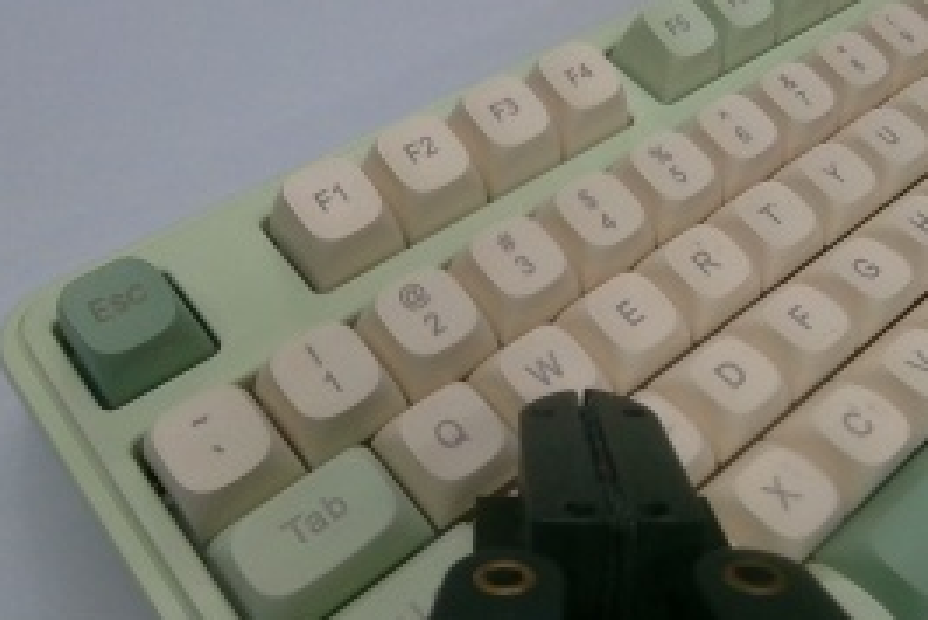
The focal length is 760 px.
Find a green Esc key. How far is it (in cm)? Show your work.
Location: (131, 331)
Opposite edges: (98, 269), (159, 380)
Size in pixels = sqrt((159 - 98)**2 + (380 - 269)**2) = 127 px
Actual size ~ 1.9 cm
Depth = focal length * actual size / size in pixels = 760 * 1.9 / 127 = 11.4 cm
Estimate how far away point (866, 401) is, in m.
0.123
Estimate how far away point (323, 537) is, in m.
0.104
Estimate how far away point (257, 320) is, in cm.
12.6
